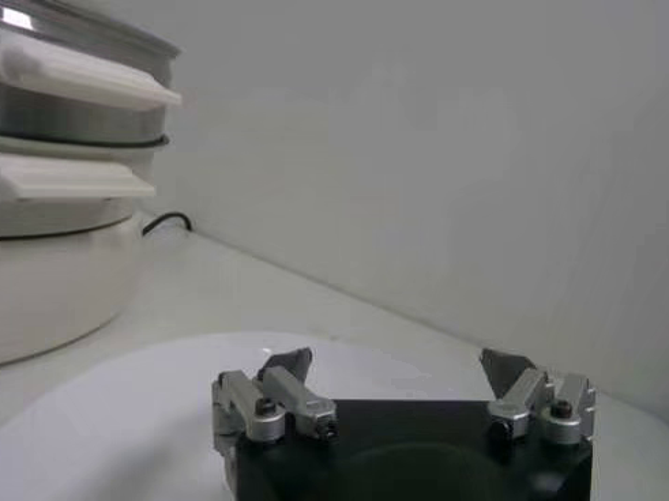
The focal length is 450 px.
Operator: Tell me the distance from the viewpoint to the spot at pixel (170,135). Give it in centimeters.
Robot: 64.1
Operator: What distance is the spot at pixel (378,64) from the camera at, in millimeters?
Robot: 513
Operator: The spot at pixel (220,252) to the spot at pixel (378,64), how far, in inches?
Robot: 12.0
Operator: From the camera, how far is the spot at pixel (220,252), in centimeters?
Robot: 59.4
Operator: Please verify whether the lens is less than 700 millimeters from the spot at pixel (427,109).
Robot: Yes.
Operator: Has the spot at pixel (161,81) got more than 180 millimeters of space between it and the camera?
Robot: Yes.
